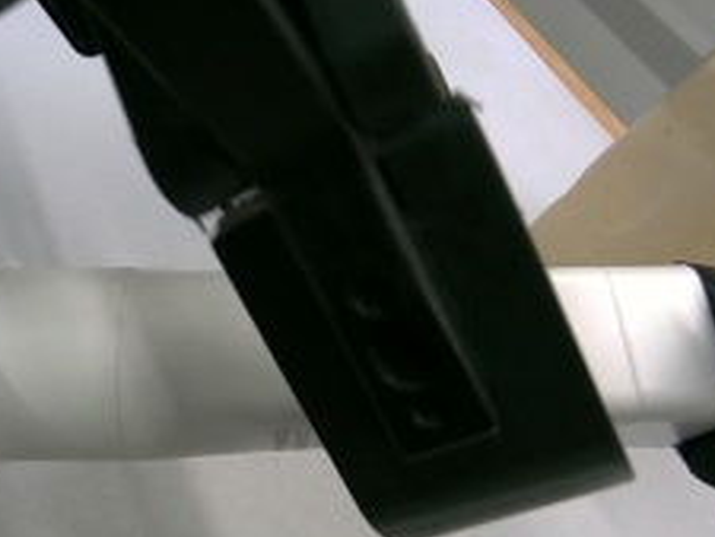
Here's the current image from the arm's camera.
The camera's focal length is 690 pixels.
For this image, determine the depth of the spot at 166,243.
20.4 cm.
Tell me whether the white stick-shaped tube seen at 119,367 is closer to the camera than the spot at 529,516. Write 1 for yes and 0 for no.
1
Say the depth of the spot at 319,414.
6.3 cm.
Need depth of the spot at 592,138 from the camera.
43.7 cm.
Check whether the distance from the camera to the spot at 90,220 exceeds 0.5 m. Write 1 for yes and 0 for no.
0
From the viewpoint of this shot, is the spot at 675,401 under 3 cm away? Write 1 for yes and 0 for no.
0
